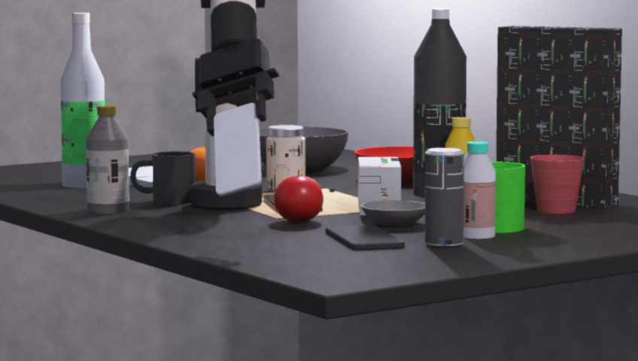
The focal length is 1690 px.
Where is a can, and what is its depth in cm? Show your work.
Pixel: (444, 198)
Endpoints: (444, 148), (444, 247)
Size in pixels = 247 - 148 = 99 px
True size ≈ 13.7 cm
Depth = focal length · true size / size in pixels = 1690 · 13.7 / 99 = 233.9 cm
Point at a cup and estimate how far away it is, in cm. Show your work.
Pixel: (557, 182)
Endpoints: (533, 184), (579, 184)
Size in pixels = 579 - 533 = 46 px
True size ≈ 7.1 cm
Depth = focal length · true size / size in pixels = 1690 · 7.1 / 46 = 260.8 cm
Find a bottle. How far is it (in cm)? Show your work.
Pixel: (79, 102)
Endpoints: (82, 13), (82, 187)
Size in pixels = 187 - 13 = 174 px
True size ≈ 30.2 cm
Depth = focal length · true size / size in pixels = 1690 · 30.2 / 174 = 293.3 cm
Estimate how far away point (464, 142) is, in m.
2.720
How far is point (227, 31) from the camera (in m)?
2.461
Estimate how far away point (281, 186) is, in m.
2.539
